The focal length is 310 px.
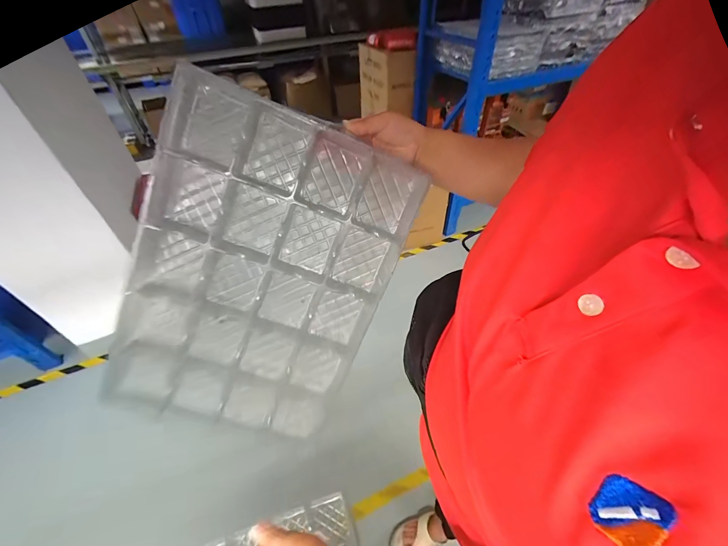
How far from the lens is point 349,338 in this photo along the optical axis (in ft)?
1.53

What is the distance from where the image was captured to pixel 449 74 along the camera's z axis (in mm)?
1741

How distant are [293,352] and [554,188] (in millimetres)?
388

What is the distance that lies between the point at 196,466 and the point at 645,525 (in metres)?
1.51

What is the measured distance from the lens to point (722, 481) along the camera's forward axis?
0.11 meters

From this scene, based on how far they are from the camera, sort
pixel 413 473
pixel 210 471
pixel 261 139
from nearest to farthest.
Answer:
pixel 261 139, pixel 413 473, pixel 210 471

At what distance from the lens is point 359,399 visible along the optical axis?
129.6cm

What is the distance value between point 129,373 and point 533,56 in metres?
1.88

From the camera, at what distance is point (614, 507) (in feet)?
0.42

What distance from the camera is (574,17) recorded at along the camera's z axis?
143.3 centimetres

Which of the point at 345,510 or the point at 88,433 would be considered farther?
the point at 88,433

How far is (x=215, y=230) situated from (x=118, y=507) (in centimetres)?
128.4

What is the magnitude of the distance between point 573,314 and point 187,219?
41.7 centimetres

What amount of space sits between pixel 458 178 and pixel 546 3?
4.985 ft

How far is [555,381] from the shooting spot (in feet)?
0.55

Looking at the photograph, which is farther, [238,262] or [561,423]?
[238,262]

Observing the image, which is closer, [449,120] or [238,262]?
[238,262]

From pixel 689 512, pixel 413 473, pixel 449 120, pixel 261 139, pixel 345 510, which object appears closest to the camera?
pixel 689 512

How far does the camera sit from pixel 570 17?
142.9cm

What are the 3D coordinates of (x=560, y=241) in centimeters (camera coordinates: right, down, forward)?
(12.4, -2.0, 19.7)

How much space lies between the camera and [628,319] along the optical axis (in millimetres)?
147

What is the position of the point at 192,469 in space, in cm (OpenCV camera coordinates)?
(-67.1, 76.9, 122.2)

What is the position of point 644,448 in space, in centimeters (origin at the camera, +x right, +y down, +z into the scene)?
(11.4, 7.1, 12.6)
